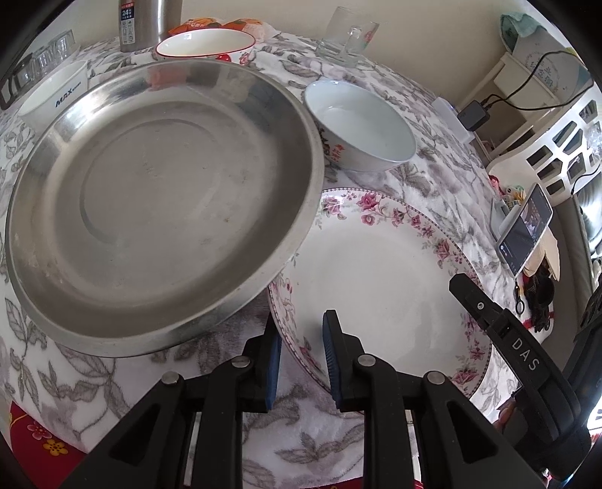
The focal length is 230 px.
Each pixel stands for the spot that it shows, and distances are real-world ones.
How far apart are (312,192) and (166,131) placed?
131 millimetres

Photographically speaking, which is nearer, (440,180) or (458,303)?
(458,303)

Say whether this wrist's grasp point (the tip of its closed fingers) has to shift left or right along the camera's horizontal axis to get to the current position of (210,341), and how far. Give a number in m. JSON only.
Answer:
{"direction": "left", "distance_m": 0.057}

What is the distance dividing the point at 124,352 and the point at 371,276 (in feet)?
0.553

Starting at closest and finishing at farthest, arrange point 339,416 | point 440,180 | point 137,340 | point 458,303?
1. point 137,340
2. point 339,416
3. point 458,303
4. point 440,180

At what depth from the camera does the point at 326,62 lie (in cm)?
27.7

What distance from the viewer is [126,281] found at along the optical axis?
0.105m

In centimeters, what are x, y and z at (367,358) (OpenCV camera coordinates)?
(2.5, 3.7, 7.7)

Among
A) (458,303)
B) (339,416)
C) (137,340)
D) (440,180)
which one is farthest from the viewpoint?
(440,180)

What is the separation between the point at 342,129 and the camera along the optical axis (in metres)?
0.198

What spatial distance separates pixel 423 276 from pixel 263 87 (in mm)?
209

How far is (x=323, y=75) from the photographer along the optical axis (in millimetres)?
261

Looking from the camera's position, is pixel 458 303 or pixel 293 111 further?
pixel 458 303

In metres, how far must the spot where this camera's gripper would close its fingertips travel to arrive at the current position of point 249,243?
0.052

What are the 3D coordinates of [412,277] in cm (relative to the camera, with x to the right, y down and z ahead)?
(9.8, 1.7, 18.3)

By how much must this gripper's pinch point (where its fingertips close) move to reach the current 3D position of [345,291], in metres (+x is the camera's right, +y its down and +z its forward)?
(0.033, -0.011, 0.033)

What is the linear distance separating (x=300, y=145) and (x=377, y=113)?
13.1 centimetres

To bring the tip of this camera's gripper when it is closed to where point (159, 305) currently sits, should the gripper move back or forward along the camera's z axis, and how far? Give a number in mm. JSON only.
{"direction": "back", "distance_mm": 26}

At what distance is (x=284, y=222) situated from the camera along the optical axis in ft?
0.385

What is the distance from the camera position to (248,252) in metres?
0.124

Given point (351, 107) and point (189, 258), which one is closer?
point (189, 258)

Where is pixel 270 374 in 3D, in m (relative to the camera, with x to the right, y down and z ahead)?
(-0.011, 0.042, 0.076)

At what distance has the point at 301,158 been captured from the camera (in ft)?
0.444

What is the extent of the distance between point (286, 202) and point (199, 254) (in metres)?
0.059

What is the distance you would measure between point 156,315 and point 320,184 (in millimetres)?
110

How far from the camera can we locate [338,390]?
0.070 m

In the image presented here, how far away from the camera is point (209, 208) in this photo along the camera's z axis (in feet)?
0.441
